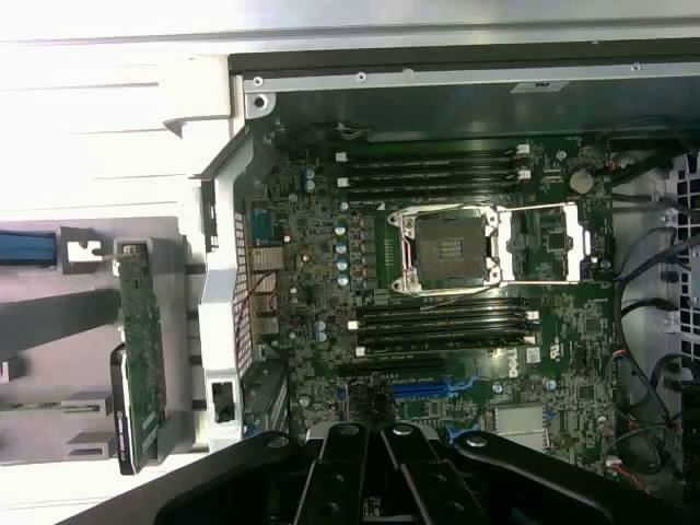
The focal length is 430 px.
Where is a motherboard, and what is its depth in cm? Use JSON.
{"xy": [431, 278], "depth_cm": 36.0}
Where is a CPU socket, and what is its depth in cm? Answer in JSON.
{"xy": [455, 252], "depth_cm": 35.9}
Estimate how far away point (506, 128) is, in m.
0.335
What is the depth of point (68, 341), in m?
0.367
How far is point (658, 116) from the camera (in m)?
0.320
